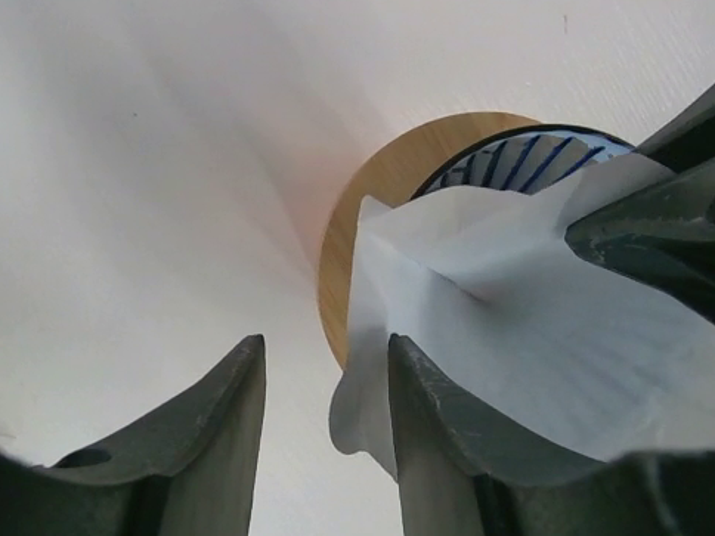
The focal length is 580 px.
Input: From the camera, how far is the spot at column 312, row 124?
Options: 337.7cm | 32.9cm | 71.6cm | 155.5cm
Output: 32.9cm
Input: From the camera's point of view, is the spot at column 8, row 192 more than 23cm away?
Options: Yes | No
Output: Yes
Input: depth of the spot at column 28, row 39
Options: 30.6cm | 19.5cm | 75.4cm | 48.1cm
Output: 30.6cm
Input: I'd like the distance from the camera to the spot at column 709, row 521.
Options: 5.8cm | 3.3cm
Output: 3.3cm
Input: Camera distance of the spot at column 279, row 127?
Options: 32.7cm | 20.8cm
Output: 32.7cm
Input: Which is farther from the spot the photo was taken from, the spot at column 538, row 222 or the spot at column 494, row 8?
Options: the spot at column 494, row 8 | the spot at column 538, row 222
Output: the spot at column 494, row 8
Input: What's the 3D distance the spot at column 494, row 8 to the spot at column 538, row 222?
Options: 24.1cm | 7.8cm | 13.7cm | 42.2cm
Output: 24.1cm
